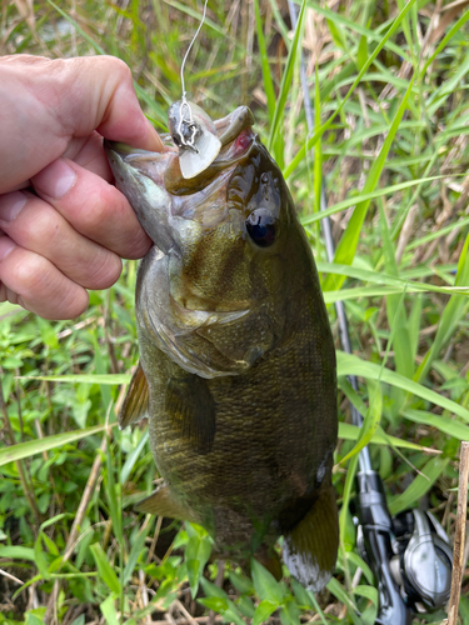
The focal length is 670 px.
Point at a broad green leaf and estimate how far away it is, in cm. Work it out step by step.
Location: (363, 208)
Opposite edges: (330, 290), (410, 3)
Span in pixels = √((410 − 330)² + (290 − 3)²) = 298 px
Real span ≈ 20.6 cm
Distance = focal length × real span / span in pixels = 670 × 20.6 / 298 = 46.3 cm
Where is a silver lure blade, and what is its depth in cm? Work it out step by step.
Location: (199, 154)
Opposite edges: (183, 175), (214, 135)
Span in pixels = √((214 − 183)² + (175 − 135)²) = 51 px
Real span ≈ 2.4 cm
Distance = focal length × real span / span in pixels = 670 × 2.4 / 51 = 31.5 cm
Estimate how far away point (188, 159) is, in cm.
32.5
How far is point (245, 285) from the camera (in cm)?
35.4
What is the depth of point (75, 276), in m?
0.382
